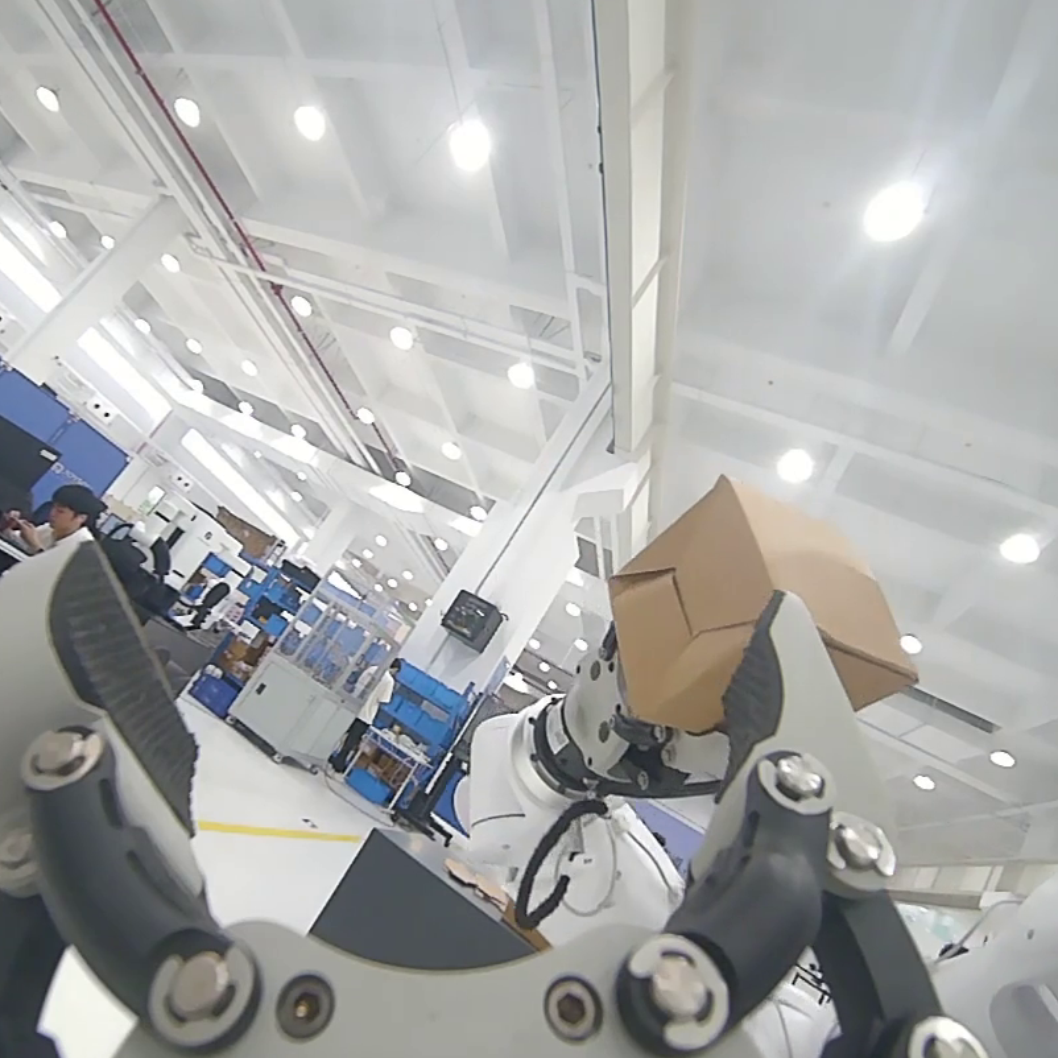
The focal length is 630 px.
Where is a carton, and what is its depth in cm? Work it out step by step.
Location: (693, 599)
Edges: (615, 622), (874, 578)
Apparent size = √((874 − 615)² + (622 − 578)²) = 263 px
Actual size ≈ 10.7 cm
Depth = focal length × actual size / apparent size = 630 × 10.7 / 263 = 25.6 cm
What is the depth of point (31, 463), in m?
2.786
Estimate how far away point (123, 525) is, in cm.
416.0
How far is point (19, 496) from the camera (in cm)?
279.8
